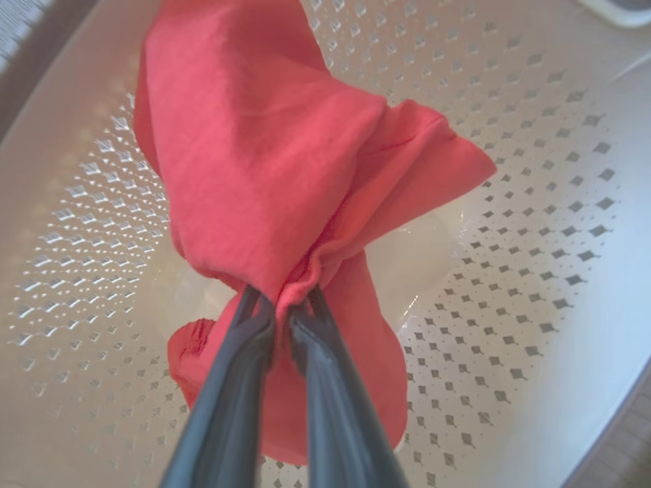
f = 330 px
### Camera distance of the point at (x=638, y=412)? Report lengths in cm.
12.1 centimetres

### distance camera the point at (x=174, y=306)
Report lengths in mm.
232 millimetres

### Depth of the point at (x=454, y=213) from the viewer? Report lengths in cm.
24.7 centimetres

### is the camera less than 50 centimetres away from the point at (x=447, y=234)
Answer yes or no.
Yes

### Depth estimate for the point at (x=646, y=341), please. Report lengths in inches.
5.2 inches

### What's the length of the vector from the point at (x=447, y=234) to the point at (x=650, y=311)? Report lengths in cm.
12.9 centimetres

